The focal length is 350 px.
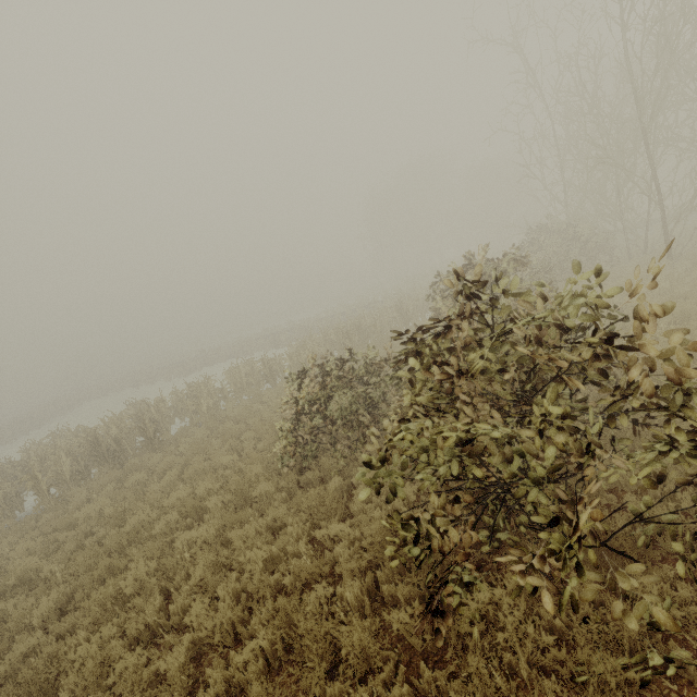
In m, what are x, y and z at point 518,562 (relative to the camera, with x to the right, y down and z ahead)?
(1.51, 1.90, 3.09)

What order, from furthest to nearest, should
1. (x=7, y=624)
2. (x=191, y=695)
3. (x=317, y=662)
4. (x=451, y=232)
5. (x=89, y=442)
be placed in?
(x=451, y=232) → (x=89, y=442) → (x=7, y=624) → (x=191, y=695) → (x=317, y=662)

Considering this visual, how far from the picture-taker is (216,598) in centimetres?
581

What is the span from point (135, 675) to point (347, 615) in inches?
116

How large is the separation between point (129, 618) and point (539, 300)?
771cm

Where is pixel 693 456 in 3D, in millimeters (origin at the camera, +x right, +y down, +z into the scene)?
(2635, 828, 2664)

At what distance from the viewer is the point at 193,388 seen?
17.3 metres

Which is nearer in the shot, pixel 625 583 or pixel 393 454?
pixel 625 583

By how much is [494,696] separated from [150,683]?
14.4 ft

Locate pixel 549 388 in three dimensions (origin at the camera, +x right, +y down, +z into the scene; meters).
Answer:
(2.05, 0.41, 3.55)

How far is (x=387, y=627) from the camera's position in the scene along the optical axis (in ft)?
14.4

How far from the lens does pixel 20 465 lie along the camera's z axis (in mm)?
15547

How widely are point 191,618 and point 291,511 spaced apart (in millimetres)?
2309

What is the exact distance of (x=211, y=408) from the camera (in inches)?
621

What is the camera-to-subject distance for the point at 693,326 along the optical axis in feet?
28.6

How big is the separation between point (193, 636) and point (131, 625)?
1121 mm

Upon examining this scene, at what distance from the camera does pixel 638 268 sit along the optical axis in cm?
261

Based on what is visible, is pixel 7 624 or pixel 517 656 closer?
pixel 517 656

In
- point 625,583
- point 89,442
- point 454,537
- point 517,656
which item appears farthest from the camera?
point 89,442

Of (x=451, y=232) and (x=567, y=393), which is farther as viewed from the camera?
(x=451, y=232)

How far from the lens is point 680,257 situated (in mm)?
13578

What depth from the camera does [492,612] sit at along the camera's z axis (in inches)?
146
